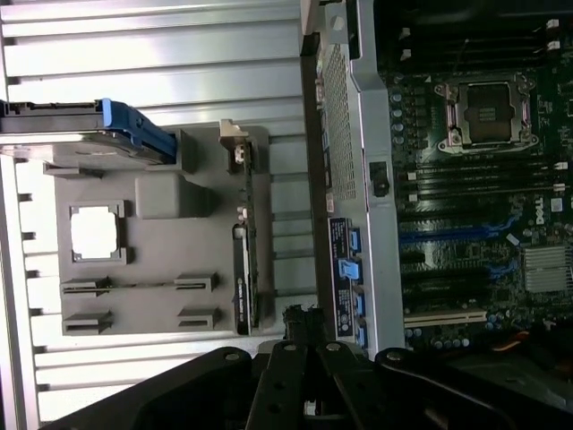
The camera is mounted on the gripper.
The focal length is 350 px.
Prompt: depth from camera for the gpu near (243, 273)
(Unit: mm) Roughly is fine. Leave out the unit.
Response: 286

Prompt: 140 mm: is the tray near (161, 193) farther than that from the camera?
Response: Yes.

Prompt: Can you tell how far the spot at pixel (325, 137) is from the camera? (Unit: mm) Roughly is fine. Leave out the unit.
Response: 327

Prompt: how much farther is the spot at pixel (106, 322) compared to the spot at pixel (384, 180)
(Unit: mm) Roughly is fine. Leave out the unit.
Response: 156

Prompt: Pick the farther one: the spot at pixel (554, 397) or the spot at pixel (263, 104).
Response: spot at pixel (263, 104)

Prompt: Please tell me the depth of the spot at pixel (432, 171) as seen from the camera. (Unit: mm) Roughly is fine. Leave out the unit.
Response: 346

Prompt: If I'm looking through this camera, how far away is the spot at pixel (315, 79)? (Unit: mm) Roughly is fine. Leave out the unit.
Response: 342

